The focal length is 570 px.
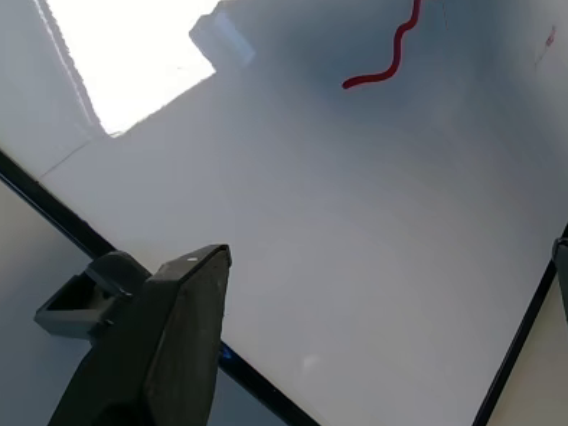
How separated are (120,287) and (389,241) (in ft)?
0.142

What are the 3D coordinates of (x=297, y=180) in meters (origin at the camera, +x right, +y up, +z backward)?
(0.002, 0.005, -0.086)

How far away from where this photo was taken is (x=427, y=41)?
0.359 ft

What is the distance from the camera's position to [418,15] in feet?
0.363

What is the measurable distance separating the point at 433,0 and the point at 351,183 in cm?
5.0

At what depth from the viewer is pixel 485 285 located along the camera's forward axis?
0.097 meters

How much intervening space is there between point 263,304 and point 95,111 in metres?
0.032

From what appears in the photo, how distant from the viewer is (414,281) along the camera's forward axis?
0.295 feet

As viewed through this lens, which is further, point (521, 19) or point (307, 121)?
point (521, 19)

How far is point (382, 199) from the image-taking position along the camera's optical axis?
0.092m

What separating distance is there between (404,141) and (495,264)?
2.8 cm

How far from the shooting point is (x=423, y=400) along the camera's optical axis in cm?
8.3

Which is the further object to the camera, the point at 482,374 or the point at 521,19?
the point at 521,19

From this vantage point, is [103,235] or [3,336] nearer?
[103,235]

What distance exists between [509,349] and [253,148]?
5.6cm

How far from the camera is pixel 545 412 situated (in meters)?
0.108

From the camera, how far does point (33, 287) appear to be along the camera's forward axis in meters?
0.118

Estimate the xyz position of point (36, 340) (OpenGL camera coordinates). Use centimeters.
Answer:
(-4.7, -2.4, -11.3)

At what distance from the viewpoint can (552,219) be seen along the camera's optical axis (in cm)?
11.1

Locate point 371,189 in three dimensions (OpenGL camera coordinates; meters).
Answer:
(0.014, 0.004, -0.092)
